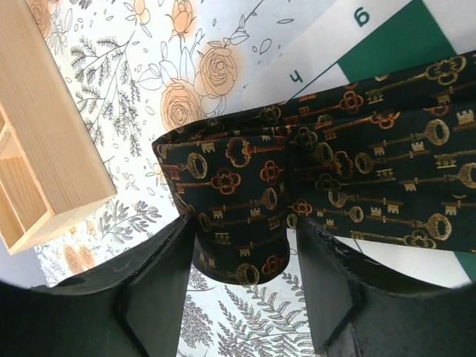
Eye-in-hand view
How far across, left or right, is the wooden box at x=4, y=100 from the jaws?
left by 182 millimeters

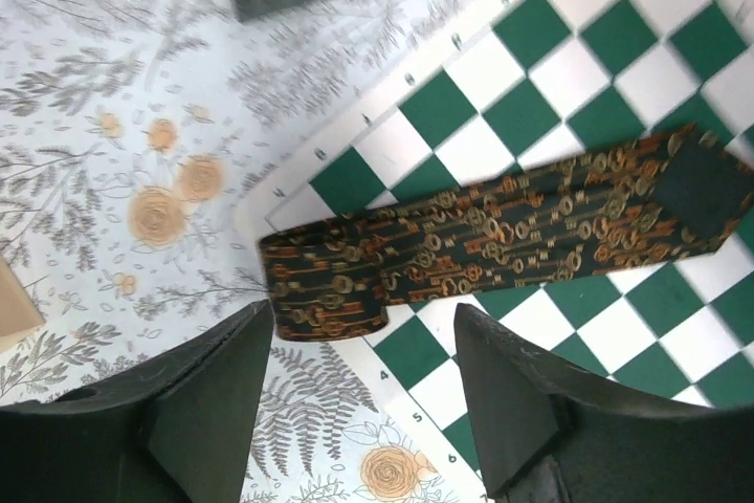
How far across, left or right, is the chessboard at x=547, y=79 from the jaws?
right by 115 millimeters

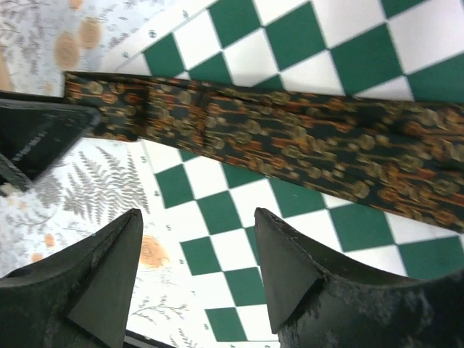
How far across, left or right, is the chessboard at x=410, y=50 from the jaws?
right by 135 millimeters

